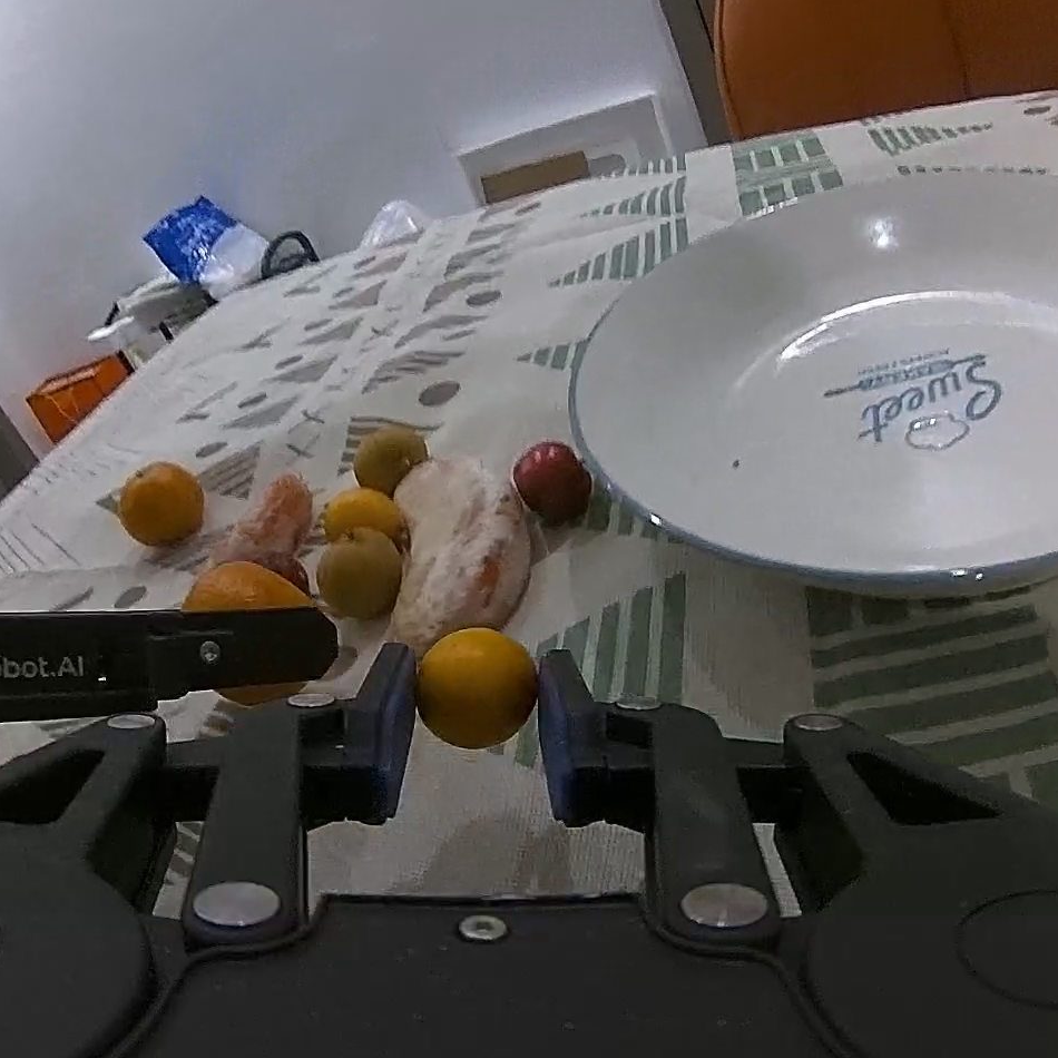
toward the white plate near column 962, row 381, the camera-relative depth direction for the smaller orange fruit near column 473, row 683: farther
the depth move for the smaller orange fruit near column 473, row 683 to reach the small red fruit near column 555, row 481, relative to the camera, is farther
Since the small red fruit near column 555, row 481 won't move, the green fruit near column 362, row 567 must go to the right in the image to meet it.
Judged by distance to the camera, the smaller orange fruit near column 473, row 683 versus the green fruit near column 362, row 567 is closer.
